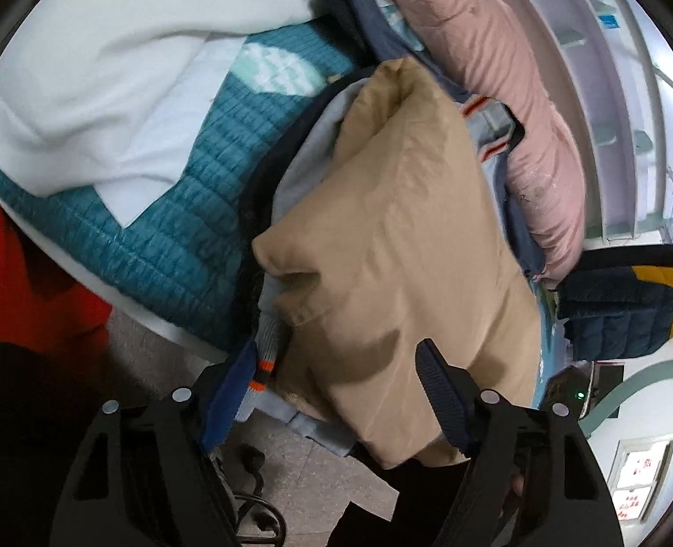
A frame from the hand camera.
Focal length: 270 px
**Question:** distance from camera to the surface at (421, 94)?
**Answer:** The image puts the surface at (421, 94) at a depth of 5.7 inches.

**Question:** Locate a teal quilted cover and estimate the distance from the camera (inches).
**Answer:** (179, 236), 4.8 inches

**Question:** how far away is the surface at (192, 338) from the surface at (154, 84)
**Answer:** The distance separating the surface at (154, 84) and the surface at (192, 338) is roughly 5.9 inches.

